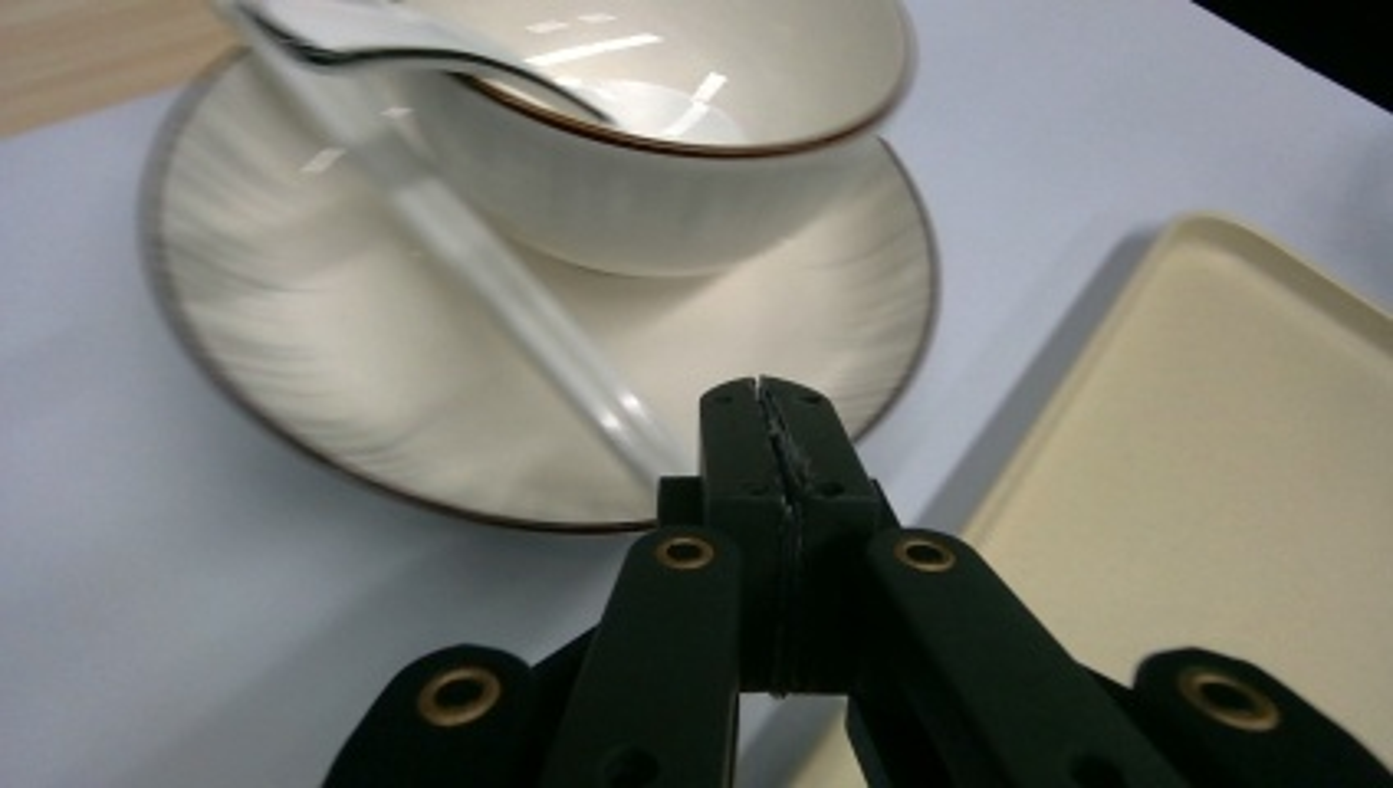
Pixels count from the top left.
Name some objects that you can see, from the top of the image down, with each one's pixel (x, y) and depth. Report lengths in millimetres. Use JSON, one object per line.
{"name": "silver metal spoon", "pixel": [346, 113], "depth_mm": 189}
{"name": "white bowl", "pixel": [737, 123], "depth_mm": 193}
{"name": "white plate", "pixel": [277, 264], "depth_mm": 164}
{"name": "beige tray", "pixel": [1213, 467], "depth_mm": 206}

